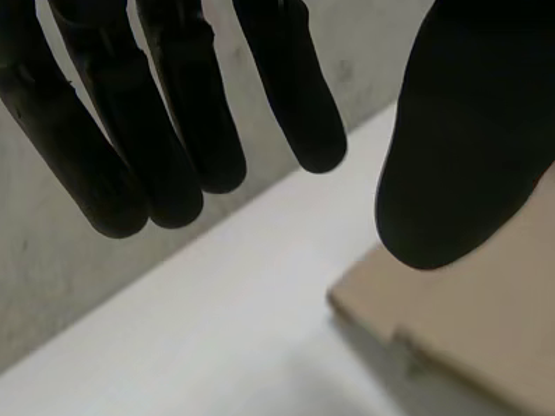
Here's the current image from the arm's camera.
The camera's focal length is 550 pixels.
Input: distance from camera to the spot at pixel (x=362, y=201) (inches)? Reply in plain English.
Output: That's 20.8 inches.
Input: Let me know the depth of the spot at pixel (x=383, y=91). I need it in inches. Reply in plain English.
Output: Somewhere near 28.2 inches.
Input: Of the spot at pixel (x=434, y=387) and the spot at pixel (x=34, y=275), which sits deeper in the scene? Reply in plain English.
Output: The spot at pixel (x=34, y=275) lies farther out.
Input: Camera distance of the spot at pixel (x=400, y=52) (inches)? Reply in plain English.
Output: 27.9 inches.
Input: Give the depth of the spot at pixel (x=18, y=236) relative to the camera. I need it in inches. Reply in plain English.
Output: The spot at pixel (x=18, y=236) sits about 21.8 inches away.
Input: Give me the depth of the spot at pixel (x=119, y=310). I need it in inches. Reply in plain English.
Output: 21.1 inches from the camera.
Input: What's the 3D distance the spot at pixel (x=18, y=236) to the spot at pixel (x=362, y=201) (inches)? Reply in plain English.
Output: I get 13.8 inches.
